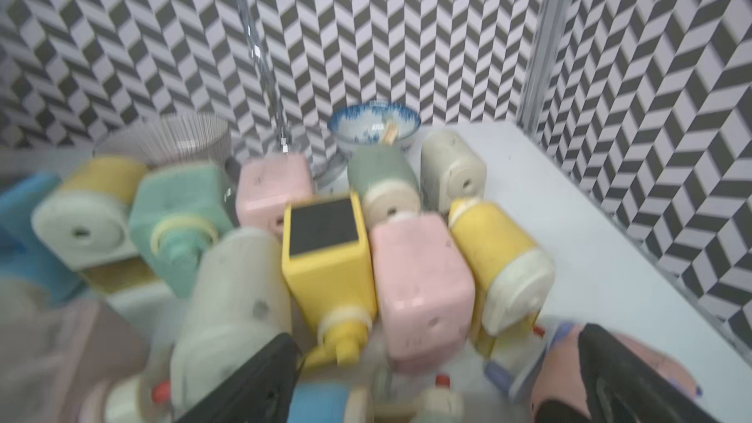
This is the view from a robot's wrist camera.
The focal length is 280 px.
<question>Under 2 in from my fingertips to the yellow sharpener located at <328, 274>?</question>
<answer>no</answer>
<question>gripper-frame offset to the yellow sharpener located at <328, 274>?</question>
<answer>left 2.2 in, down 1.9 in, forward 3.0 in</answer>
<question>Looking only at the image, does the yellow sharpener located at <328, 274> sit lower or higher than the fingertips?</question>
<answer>higher</answer>
